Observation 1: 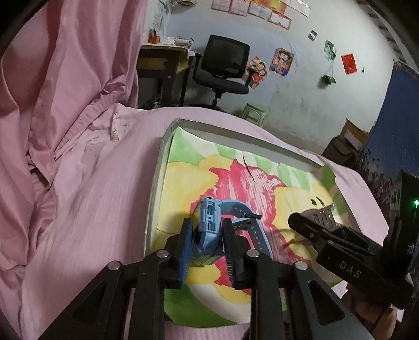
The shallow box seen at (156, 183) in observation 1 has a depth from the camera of 14.6 centimeters.
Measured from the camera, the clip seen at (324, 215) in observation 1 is 14.3 centimeters away.
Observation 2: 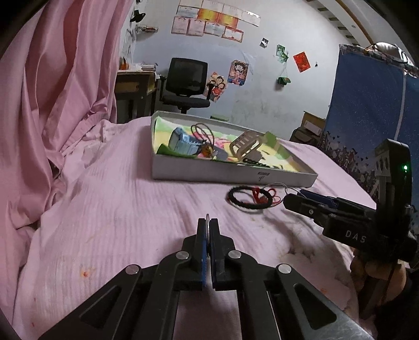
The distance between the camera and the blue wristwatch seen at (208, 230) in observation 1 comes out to 10.8 centimeters.
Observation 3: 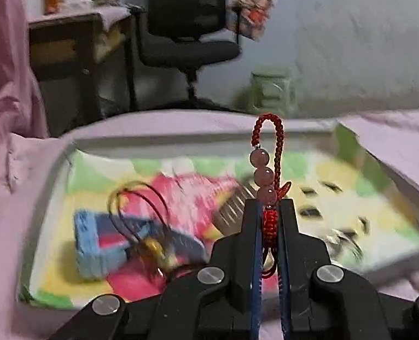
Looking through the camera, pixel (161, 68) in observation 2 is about 156.4 centimeters away.
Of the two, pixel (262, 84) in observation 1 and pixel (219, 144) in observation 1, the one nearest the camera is pixel (219, 144) in observation 1.
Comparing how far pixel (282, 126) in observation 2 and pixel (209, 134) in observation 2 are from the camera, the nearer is pixel (209, 134) in observation 2.
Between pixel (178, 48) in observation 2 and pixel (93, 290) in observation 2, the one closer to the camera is pixel (93, 290) in observation 2.
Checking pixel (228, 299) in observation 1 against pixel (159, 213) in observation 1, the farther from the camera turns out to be pixel (159, 213) in observation 1.
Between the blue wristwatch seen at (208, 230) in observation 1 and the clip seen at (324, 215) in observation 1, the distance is 13.4 centimeters.
